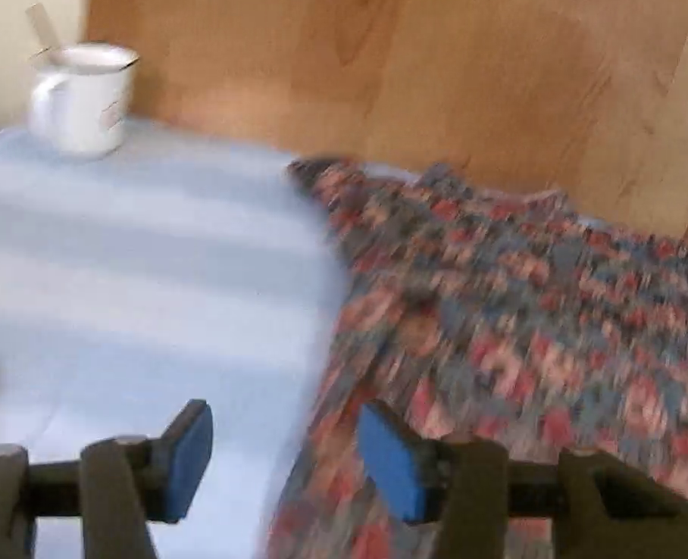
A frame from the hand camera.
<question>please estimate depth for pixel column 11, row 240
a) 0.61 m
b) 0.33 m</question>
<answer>b)</answer>
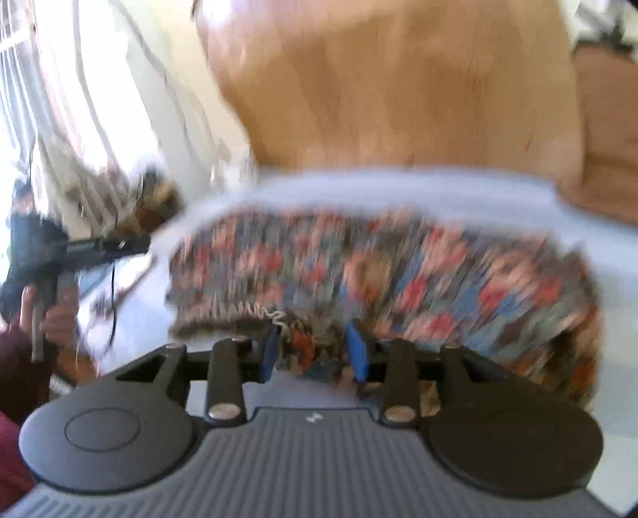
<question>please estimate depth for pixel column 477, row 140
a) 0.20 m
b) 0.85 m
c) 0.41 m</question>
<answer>c)</answer>
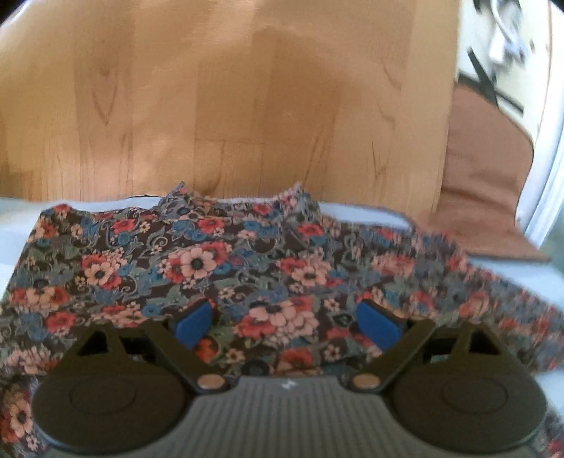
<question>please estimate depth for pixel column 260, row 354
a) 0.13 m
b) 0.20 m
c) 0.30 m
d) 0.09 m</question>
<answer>a)</answer>
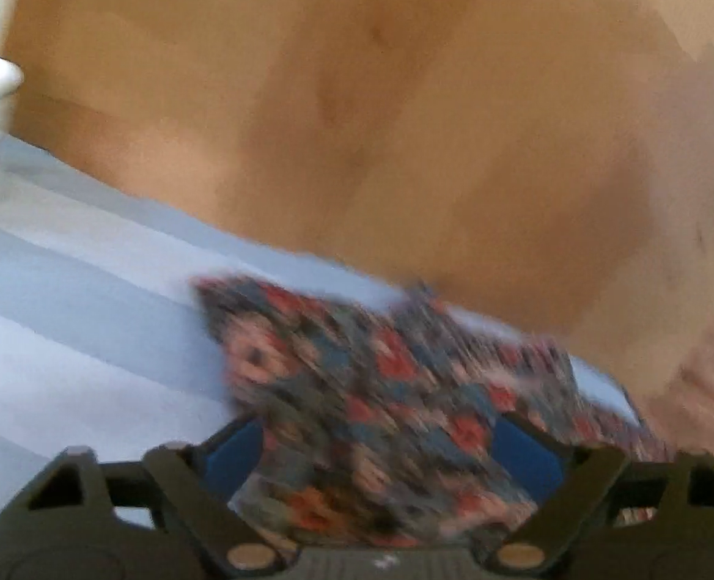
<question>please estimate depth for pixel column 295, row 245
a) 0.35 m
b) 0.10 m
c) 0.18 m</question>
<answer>a)</answer>
